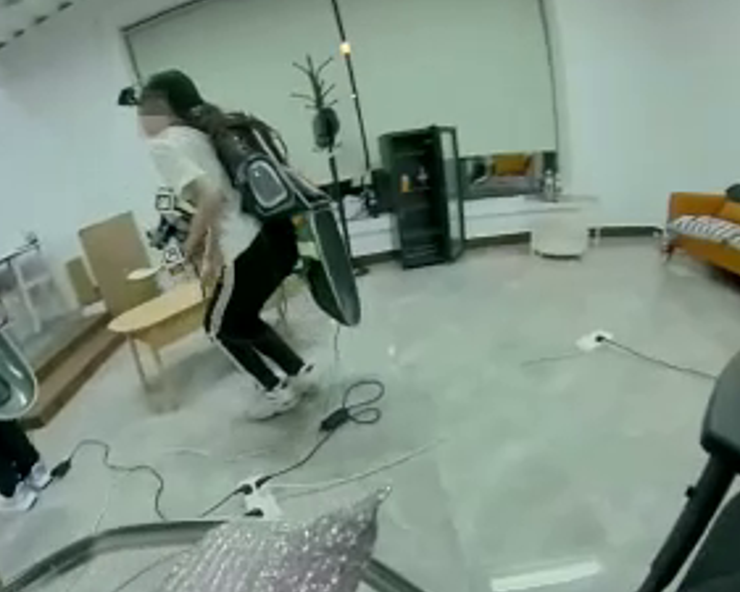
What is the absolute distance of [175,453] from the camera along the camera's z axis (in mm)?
1461

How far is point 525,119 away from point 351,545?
413.6 centimetres

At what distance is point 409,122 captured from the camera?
3.600 m

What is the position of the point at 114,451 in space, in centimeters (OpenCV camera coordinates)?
(-120.8, 67.6, 152.6)

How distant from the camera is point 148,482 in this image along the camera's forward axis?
4.260 ft

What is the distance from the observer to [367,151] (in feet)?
11.908

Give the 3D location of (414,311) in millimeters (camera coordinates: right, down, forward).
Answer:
(279, 92, 2559)

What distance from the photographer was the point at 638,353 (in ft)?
5.869

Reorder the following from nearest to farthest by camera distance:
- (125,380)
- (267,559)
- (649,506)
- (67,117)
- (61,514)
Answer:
(267,559) < (649,506) < (61,514) < (125,380) < (67,117)

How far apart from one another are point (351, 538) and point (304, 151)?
358.1cm

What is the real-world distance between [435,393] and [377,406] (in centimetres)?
25.4

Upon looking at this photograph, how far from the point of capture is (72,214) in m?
3.076

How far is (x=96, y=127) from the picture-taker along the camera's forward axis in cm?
293.0

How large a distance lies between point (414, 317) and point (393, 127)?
6.385ft

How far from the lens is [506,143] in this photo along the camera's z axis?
12.109 feet

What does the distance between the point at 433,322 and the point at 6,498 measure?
2.452 meters

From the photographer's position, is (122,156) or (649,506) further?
(122,156)

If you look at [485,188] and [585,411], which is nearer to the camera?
[585,411]

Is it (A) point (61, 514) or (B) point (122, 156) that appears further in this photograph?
(B) point (122, 156)

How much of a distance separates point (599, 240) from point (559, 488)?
3.212 m

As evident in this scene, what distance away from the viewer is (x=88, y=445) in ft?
5.270

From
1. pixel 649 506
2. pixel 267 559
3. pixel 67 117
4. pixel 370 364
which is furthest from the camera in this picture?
pixel 67 117

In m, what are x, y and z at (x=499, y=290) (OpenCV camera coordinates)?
(0.848, -0.057, 2.725)
